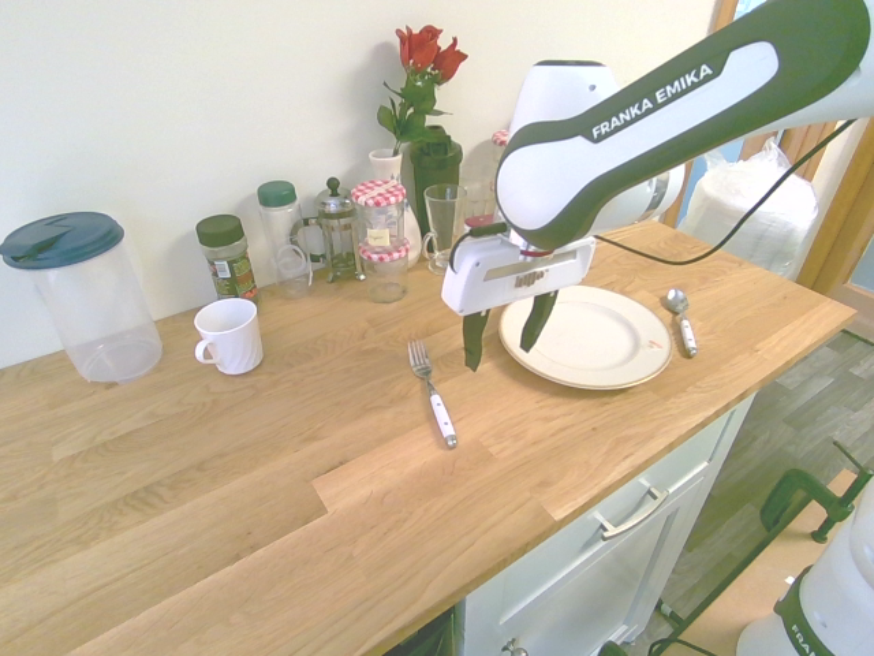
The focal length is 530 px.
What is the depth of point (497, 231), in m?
0.56
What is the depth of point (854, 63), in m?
0.28
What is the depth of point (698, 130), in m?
0.32
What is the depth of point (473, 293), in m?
0.57
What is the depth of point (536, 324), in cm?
67.9
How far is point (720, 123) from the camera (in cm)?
31.4
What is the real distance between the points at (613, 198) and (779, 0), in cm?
14.3
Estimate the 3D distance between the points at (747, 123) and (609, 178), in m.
0.09
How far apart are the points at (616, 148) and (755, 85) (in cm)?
8.5
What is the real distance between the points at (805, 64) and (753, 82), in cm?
2.4
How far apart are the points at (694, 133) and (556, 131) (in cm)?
9.8
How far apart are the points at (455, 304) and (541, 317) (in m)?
0.15
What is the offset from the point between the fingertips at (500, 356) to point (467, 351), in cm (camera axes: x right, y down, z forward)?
-4.4, -0.7, -2.9
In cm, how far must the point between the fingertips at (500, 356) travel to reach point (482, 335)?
7.2
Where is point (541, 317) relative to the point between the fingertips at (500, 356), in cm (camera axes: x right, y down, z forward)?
4.9, -4.9, -1.8
